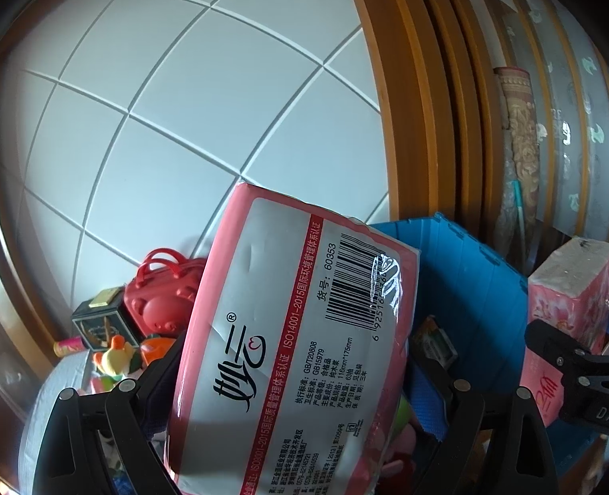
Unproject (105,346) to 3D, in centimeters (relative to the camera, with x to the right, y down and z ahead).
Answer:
(-70.7, 33.8, 61.1)

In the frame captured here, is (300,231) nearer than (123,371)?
Yes

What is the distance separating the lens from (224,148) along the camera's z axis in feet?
2.076

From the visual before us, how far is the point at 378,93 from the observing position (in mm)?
588

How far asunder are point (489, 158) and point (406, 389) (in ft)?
3.002

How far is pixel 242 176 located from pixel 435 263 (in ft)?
1.855

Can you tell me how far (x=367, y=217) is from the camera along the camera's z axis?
2.630 feet

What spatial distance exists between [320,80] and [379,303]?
0.733 meters

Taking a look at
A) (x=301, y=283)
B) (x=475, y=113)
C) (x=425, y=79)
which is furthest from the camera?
(x=475, y=113)

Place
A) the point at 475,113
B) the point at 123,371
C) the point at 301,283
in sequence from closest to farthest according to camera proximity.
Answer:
the point at 301,283
the point at 123,371
the point at 475,113

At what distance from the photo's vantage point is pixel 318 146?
2.245 ft

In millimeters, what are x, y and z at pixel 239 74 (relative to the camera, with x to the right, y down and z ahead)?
(-179, -494, 558)

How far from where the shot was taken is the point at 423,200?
27.32 inches

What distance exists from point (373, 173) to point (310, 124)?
0.251 meters

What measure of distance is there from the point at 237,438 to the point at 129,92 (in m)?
0.849

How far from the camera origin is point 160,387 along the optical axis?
61mm

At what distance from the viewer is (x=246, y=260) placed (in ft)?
0.249

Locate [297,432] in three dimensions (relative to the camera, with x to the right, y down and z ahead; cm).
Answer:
(-0.2, 6.0, 6.4)

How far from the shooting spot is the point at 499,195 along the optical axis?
71.0 cm

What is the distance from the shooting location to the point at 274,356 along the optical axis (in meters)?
0.070

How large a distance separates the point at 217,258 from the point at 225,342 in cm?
2.6

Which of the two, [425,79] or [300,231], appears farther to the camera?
[425,79]

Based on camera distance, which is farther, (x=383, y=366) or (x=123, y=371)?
(x=123, y=371)
